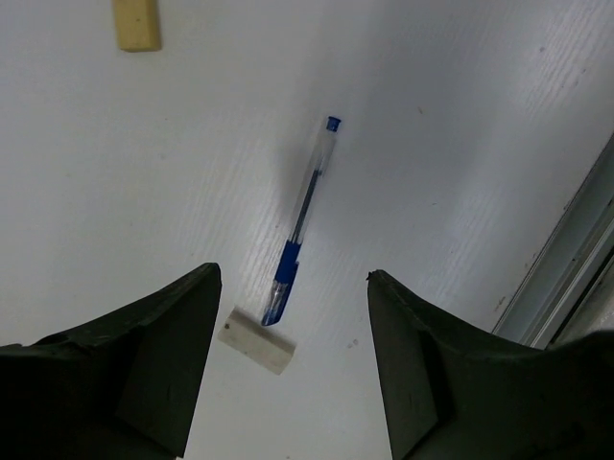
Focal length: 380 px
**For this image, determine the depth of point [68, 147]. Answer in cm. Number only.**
25.6

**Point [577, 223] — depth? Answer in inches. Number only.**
9.4

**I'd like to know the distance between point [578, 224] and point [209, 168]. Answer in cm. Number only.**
24.2

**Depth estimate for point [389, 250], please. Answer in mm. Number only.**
252

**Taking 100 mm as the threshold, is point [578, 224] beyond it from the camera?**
yep

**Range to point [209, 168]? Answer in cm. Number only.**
25.0

